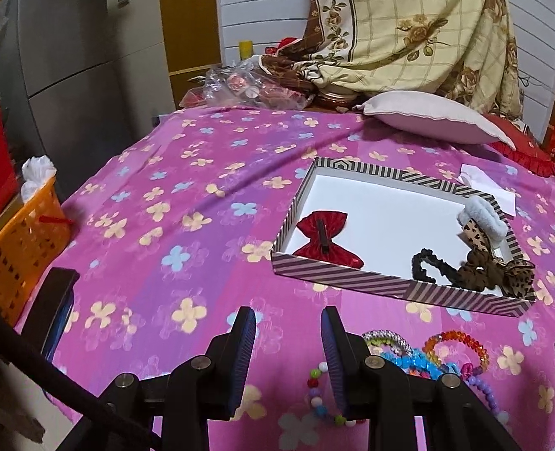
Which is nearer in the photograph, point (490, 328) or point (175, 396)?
point (175, 396)

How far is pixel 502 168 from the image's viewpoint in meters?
0.45

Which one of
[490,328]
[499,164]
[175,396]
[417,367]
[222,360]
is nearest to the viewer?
[175,396]

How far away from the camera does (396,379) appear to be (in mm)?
63

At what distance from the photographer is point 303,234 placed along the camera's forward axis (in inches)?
13.01

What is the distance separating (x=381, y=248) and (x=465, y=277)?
11.6cm

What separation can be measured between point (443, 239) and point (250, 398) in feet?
1.04

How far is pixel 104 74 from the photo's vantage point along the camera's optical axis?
913 millimetres

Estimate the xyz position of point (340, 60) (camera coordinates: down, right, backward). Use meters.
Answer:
(-0.661, 0.239, -0.850)

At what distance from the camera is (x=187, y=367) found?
0.07 meters

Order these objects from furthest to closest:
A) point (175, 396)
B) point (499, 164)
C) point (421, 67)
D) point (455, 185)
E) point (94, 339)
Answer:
1. point (421, 67)
2. point (499, 164)
3. point (455, 185)
4. point (94, 339)
5. point (175, 396)

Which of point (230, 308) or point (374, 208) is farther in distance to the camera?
point (374, 208)

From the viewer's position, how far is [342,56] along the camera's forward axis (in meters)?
0.84

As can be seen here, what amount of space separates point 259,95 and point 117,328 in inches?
35.10

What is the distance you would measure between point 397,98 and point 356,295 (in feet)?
1.68

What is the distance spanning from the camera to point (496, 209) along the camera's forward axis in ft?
1.02

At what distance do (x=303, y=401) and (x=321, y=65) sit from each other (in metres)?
0.99

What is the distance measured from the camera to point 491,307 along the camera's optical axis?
0.673 feet

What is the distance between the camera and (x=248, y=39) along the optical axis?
3.299 ft

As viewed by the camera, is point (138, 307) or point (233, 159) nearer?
point (138, 307)

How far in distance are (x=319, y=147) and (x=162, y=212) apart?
0.34 meters

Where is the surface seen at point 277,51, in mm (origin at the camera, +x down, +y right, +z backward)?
(-769, -11, -950)

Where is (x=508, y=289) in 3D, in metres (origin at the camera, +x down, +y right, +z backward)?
(0.074, 0.293, -0.220)
